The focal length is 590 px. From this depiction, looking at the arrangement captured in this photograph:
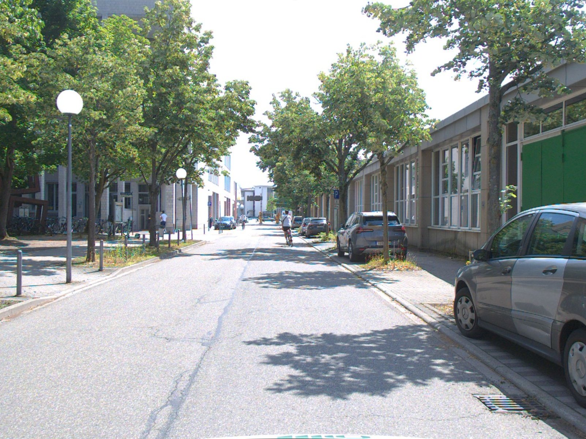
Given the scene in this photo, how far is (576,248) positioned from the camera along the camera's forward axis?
5.12 m

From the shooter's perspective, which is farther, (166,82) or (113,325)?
(166,82)

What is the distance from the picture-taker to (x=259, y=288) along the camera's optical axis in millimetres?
12487

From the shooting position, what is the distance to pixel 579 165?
1322 cm

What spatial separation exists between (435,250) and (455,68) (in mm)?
16072

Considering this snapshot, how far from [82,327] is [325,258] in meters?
14.8

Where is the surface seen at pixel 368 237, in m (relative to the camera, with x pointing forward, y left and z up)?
(19.56, -2.51, -0.58)

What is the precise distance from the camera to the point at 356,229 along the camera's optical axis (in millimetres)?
19950

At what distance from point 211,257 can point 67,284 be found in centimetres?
956

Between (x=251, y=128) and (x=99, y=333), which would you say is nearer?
(x=99, y=333)

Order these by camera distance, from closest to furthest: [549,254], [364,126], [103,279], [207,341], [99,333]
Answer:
[549,254], [207,341], [99,333], [103,279], [364,126]

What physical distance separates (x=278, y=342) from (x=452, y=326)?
99.0 inches

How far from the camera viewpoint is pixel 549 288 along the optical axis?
17.9 feet

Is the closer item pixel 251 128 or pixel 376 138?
pixel 376 138

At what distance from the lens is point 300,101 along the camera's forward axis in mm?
29527

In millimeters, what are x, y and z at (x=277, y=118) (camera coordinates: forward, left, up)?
(24594, 653, 4001)

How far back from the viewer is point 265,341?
23.8 feet

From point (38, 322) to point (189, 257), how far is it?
1420 centimetres

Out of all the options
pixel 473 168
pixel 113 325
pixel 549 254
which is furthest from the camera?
pixel 473 168

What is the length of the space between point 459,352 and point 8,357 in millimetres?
5072

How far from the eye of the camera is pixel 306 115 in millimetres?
24540

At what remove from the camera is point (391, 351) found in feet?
22.4

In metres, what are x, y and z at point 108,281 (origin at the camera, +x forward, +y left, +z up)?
(14.21, 4.43, -1.42)
